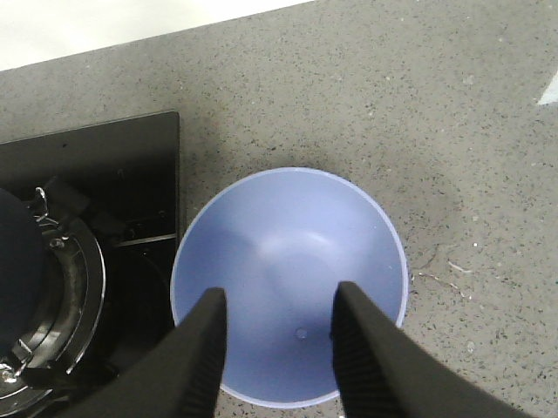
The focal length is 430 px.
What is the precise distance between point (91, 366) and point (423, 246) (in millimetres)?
275

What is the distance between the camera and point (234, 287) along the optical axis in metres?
0.322

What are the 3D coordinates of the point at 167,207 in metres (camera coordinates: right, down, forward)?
(-0.102, 0.007, 0.382)

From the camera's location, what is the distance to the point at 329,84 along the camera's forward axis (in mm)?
410

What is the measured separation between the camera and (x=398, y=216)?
1.130 ft

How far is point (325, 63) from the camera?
42.1 centimetres

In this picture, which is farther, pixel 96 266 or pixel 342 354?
pixel 96 266

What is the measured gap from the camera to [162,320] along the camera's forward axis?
1.122 ft

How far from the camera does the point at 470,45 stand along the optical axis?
1.307 feet

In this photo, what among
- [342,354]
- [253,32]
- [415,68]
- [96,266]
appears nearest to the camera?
[342,354]

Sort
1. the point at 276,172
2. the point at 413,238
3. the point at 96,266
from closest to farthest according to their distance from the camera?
the point at 276,172 < the point at 413,238 < the point at 96,266

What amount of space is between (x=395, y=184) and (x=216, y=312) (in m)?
0.282

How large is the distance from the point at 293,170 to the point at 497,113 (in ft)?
0.637

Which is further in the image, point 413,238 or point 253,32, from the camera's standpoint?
point 253,32

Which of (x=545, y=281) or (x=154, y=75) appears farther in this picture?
(x=154, y=75)

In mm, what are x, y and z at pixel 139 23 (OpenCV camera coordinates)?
(-153, -190, 461)

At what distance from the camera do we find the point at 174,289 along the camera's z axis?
277mm

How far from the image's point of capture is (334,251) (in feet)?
1.088

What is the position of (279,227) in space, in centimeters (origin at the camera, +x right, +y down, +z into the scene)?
(-0.2, 2.2, 33.6)

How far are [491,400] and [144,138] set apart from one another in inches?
15.76

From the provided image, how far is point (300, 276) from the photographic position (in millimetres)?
332

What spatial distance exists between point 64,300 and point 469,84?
0.394 metres

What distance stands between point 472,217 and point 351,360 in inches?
10.69
